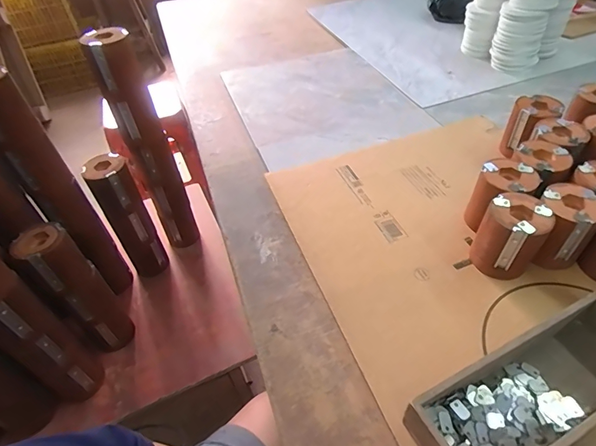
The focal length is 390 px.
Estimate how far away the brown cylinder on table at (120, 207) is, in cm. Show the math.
Opposite edges: (96, 156), (163, 271)
Real size ≈ 28.9 cm
Size in the image = √((163 − 96)² + (271 − 156)²) = 133 px
Depth = focal length × real size ÷ size in the image = 390 × 28.9 ÷ 133 = 84.7 cm
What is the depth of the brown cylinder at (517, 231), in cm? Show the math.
Opposite edges: (532, 196), (484, 274)
Real size ≈ 12.9 cm
Size in the image = √((532 − 484)² + (274 − 196)²) = 92 px
Depth = focal length × real size ÷ size in the image = 390 × 12.9 ÷ 92 = 54.7 cm
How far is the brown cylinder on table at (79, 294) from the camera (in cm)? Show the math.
Opposite edges: (25, 230), (120, 348)
Real size ≈ 27.1 cm
Size in the image = √((120 − 25)² + (348 − 230)²) = 151 px
Depth = focal length × real size ÷ size in the image = 390 × 27.1 ÷ 151 = 70.0 cm
